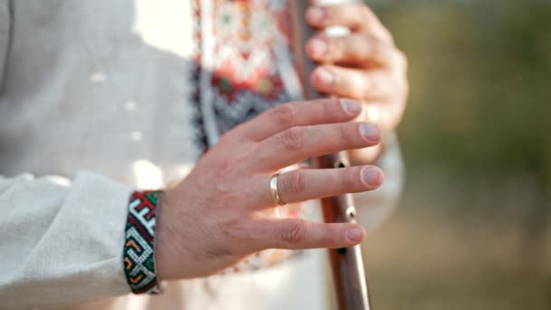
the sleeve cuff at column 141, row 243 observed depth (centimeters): 68.6
